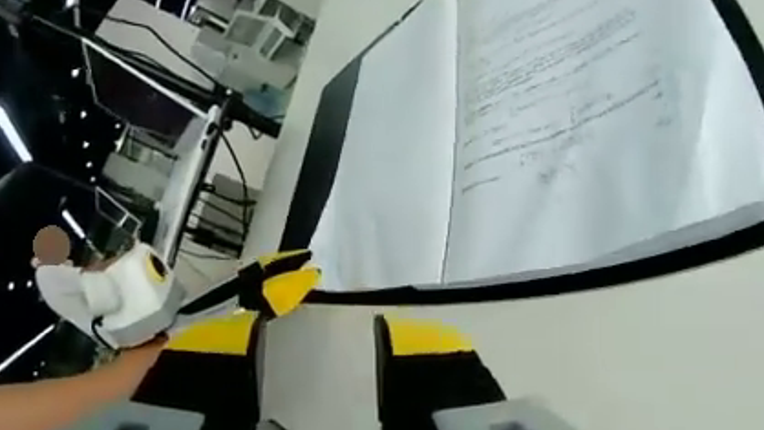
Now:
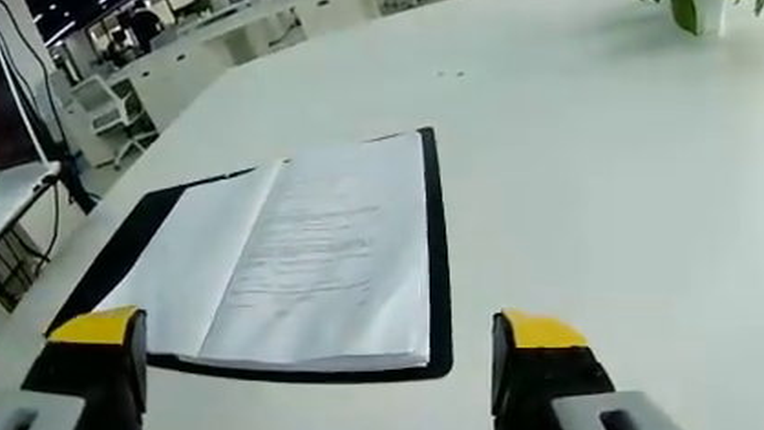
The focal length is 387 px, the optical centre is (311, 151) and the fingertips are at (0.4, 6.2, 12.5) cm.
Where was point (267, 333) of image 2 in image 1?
[536, 218]
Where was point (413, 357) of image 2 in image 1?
out of view
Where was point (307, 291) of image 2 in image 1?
[571, 128]
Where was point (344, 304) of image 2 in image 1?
[635, 132]
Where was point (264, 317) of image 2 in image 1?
[521, 192]
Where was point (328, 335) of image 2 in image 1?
[629, 197]
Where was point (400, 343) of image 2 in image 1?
[753, 183]
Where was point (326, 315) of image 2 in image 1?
[614, 161]
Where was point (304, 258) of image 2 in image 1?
[544, 78]
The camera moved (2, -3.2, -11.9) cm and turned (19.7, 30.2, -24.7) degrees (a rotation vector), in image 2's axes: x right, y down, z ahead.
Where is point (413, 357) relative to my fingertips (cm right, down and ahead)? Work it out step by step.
Match in image 1: out of view, so can't triangulate
Depth ~ 21.7 cm
Right of the camera ~ 6.6 cm
Down from the camera ~ 13.3 cm
Offset = (right, down, depth) - fingertips = (6.6, 13.3, 21.7) - (0.4, 6.2, 12.5) = (6.2, 7.1, 9.2) cm
Would closing now pinch that exact spot? no
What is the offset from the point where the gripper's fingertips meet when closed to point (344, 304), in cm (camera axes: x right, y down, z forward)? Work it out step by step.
Match in image 1: (635, 132)
Lens distortion: too large to triangulate
Depth ~ 27.6 cm
Right of the camera ~ 2.5 cm
Down from the camera ~ 11.6 cm
Offset = (right, down, depth) - fingertips = (2.5, 11.6, 27.6) - (0.4, 6.2, 12.5) = (2.1, 5.4, 15.1) cm
Would closing now pinch that exact spot? no
